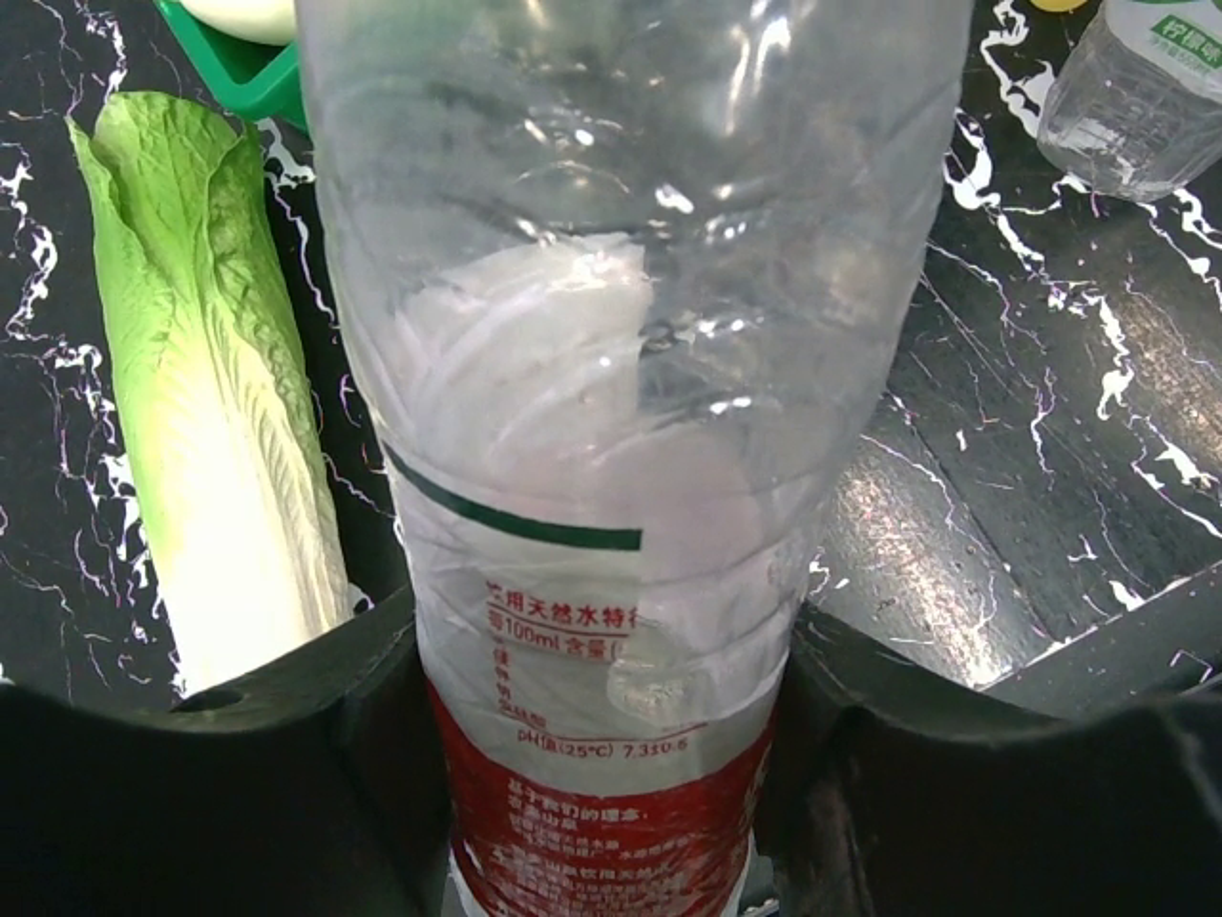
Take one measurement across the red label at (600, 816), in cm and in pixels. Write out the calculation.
Actual size ≈ 3.8 cm
Edge pixels: (453, 798), (746, 834)
Size in the image = √((746 - 453)² + (834 - 798)²) = 295 px
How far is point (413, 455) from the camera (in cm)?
6.6
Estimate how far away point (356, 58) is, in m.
0.058
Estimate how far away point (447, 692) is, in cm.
8.3
